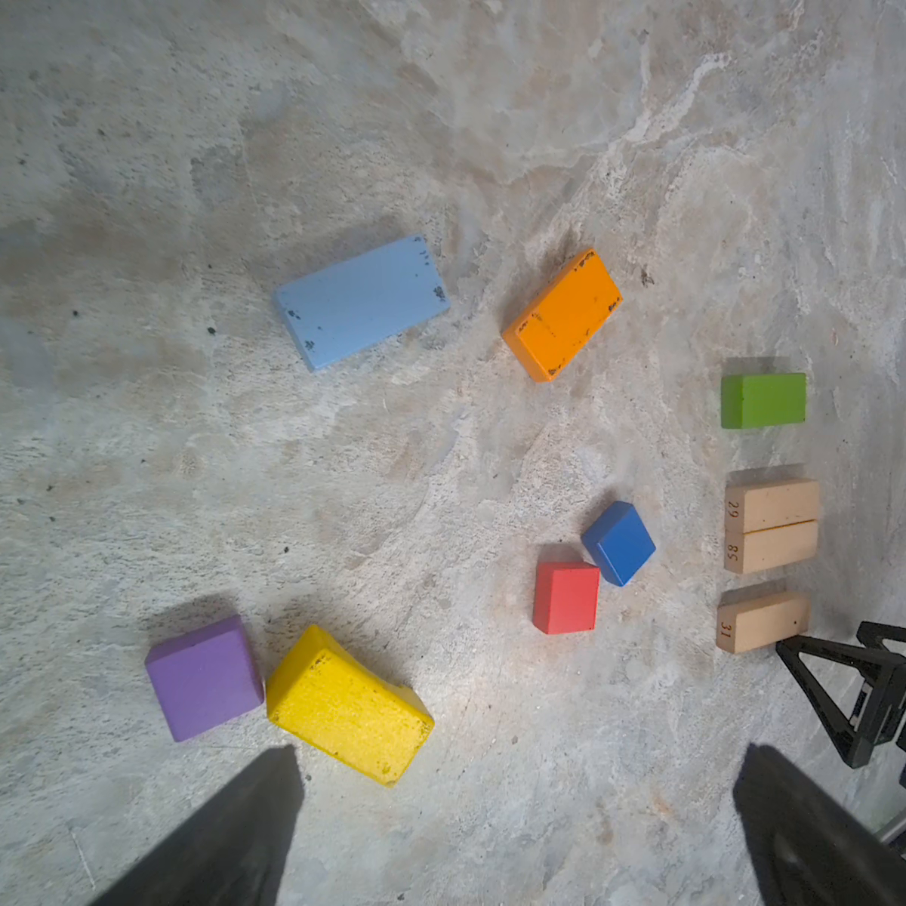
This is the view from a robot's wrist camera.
Operator: If the robot clears objects from left to right in the image, which does it pick first, the blue cube at pixel x=617, y=542 or the yellow brick at pixel x=361, y=719?
Robot: The yellow brick.
Operator: Which should a helper touch first if told to work through the objects from left to right in this photo, the green brick at pixel x=764, y=401 or the blue cube at pixel x=617, y=542?
Robot: The blue cube.
Operator: Knock the yellow brick at pixel x=361, y=719 into the green brick at pixel x=764, y=401: which way does the green brick at pixel x=764, y=401 go on camera, right or left?
Robot: Right.
Operator: First claim: the green brick at pixel x=764, y=401 is not nearer the camera than the yellow brick at pixel x=361, y=719. Second claim: the yellow brick at pixel x=361, y=719 is not nearer the camera than the green brick at pixel x=764, y=401. Which is accurate, the second claim or the first claim?
Robot: The first claim.
